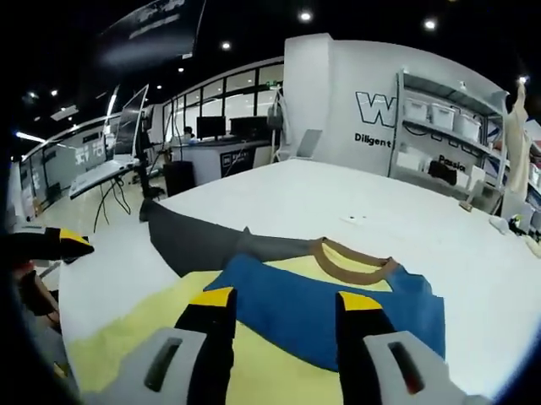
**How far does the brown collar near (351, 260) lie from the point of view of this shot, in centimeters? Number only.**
24.7

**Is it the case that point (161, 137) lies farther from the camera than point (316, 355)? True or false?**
True.

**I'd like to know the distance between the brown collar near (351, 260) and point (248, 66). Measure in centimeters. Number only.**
424.0

